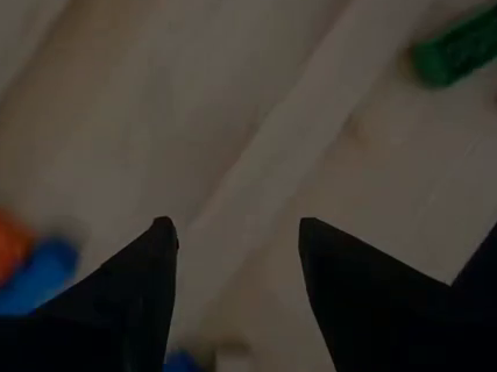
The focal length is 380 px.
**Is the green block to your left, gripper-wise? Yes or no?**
No

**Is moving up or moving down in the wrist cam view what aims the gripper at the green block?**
Up

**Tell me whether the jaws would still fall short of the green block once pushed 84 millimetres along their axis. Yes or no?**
Yes

